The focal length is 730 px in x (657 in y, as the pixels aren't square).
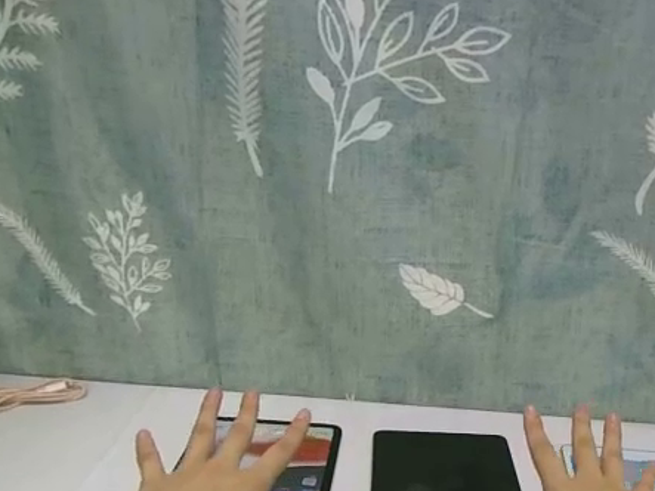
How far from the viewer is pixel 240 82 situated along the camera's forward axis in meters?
0.668

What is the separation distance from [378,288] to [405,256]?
1.77 inches

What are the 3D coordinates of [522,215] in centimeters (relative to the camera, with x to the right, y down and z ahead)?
(18.5, -3.3, 68.6)

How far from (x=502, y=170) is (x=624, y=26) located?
6.75 inches

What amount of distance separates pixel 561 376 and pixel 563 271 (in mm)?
135

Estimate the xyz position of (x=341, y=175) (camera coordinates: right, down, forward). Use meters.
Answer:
(0.014, -0.070, 0.684)

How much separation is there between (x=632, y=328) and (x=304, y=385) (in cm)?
35.2

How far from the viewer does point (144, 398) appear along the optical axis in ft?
2.505

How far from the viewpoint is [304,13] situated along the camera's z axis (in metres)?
0.635

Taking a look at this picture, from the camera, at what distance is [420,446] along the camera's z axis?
791 mm

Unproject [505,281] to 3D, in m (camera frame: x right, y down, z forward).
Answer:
(0.175, 0.039, 0.711)

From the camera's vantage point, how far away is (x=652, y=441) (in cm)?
73.5

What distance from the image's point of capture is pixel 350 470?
649mm

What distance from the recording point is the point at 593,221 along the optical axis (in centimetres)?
67.7

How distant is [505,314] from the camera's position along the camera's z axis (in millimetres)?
722

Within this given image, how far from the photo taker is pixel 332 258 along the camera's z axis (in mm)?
716
